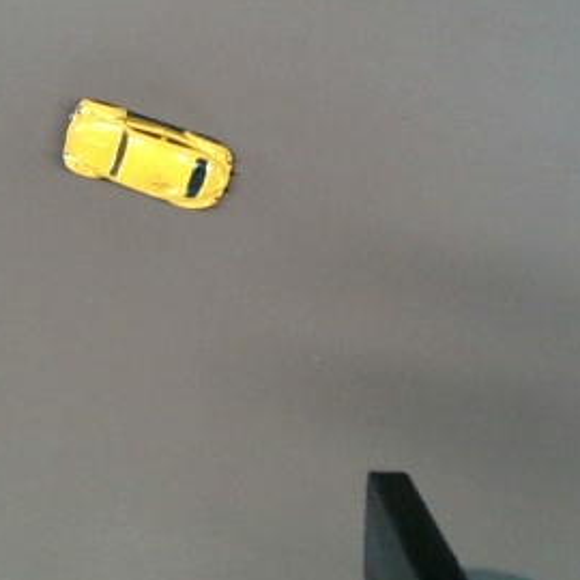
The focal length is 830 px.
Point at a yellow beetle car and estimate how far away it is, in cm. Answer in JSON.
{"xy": [157, 160], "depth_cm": 50.8}
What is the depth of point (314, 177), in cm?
53.8
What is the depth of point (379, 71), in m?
0.52
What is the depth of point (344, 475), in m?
0.58
